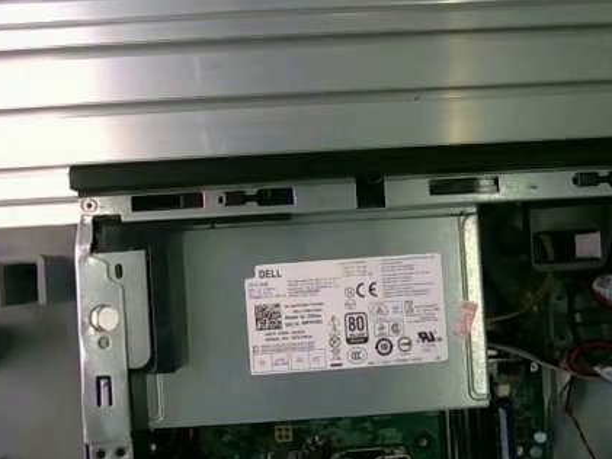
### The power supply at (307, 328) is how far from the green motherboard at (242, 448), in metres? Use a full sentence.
The green motherboard at (242, 448) and the power supply at (307, 328) sit about 0.168 m from each other.

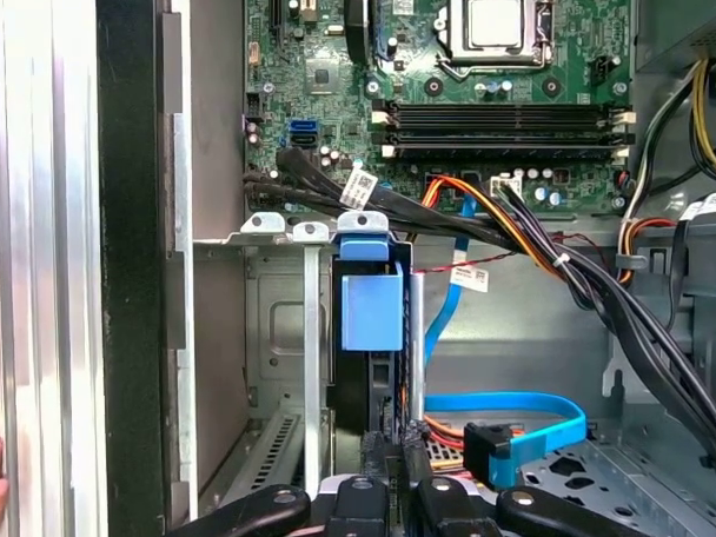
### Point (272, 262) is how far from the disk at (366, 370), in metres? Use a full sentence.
The disk at (366, 370) and point (272, 262) sit about 0.167 m from each other.

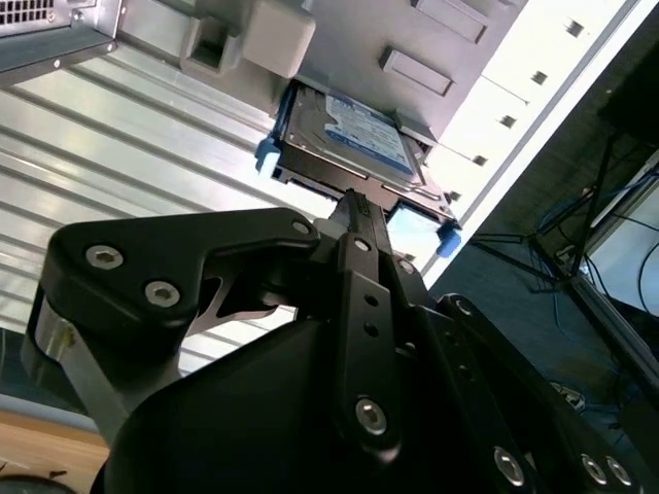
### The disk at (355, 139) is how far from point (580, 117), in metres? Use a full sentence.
Point (580, 117) and the disk at (355, 139) sit about 1.173 m from each other.

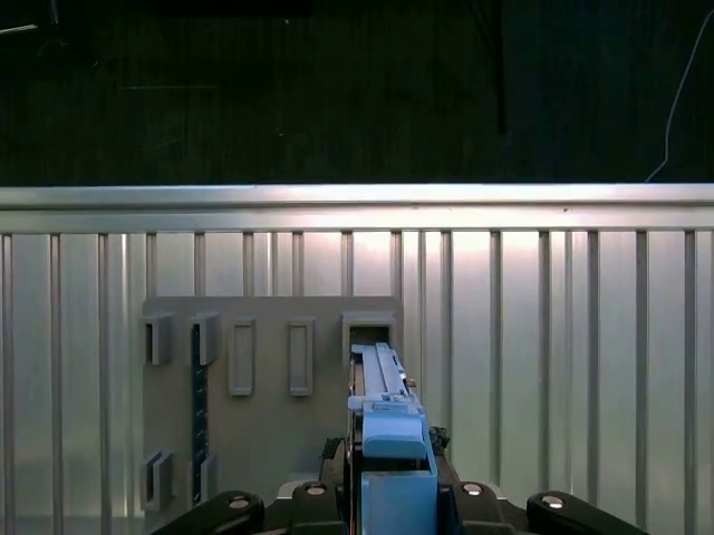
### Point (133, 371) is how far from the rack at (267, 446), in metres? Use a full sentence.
The rack at (267, 446) and point (133, 371) sit about 0.124 m from each other.

